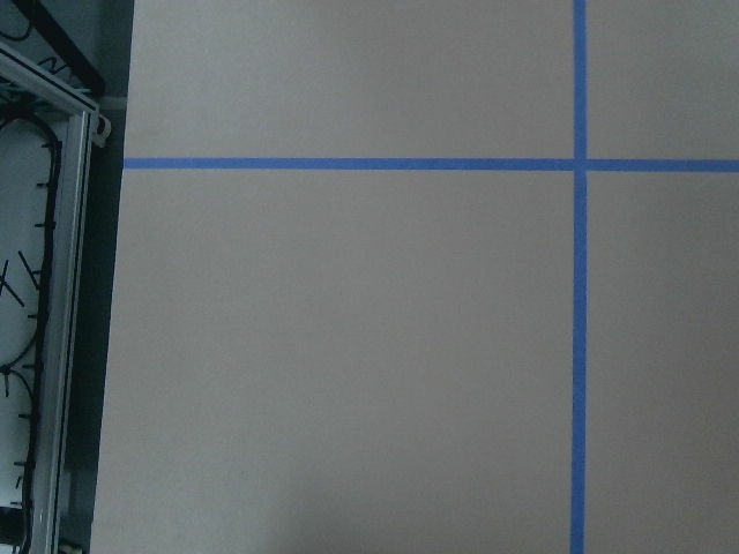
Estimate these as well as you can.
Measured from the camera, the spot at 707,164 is 0.410 m away.
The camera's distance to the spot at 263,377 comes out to 0.441 m.
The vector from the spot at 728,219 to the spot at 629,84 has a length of 0.128 m.
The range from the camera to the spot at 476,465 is 0.418 m.
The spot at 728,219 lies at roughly 0.406 m from the camera.
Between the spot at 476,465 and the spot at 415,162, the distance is 0.246 m.
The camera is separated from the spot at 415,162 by 0.437 m.
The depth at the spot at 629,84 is 0.420 m.
